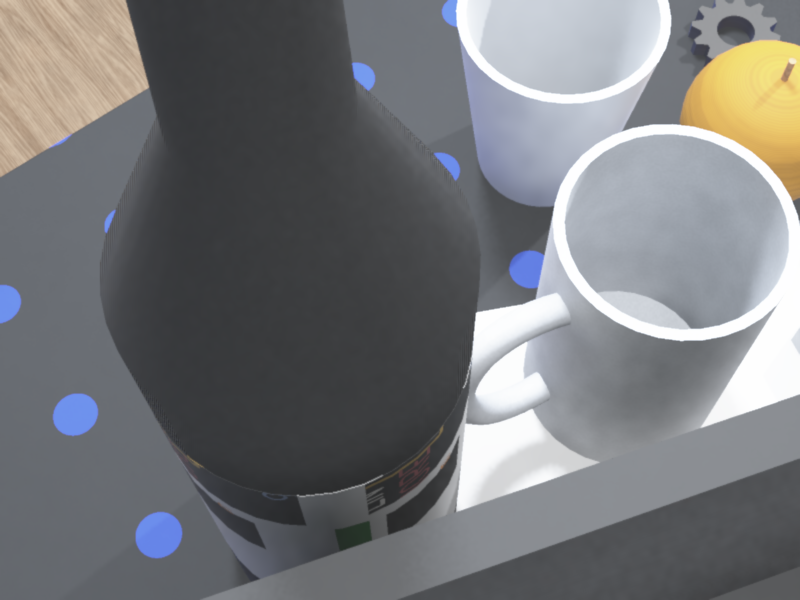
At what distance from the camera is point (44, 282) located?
17.69 inches

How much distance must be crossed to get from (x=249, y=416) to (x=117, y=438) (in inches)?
8.49

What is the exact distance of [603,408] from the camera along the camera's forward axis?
0.373 m

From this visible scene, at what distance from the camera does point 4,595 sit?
0.400 meters

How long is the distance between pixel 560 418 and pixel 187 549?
0.132 metres

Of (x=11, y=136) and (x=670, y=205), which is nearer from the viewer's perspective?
(x=670, y=205)

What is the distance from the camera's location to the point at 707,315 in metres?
0.414

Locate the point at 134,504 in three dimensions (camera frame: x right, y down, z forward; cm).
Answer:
(-9.1, 7.0, 41.2)

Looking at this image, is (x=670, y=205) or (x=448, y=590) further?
(x=670, y=205)

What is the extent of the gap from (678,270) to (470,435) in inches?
3.58

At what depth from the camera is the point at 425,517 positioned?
31.5 centimetres

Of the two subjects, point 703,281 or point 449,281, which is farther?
point 703,281

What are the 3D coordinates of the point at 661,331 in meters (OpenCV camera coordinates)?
(0.069, 0.008, 0.319)

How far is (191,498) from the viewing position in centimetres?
41.3

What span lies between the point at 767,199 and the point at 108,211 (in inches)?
9.71

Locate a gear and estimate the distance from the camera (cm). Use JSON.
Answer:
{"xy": [728, 18], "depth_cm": 49.0}

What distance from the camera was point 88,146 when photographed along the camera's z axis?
47.5 centimetres

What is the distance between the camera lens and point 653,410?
36.6 centimetres

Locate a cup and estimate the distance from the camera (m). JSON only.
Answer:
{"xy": [553, 62], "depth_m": 0.458}
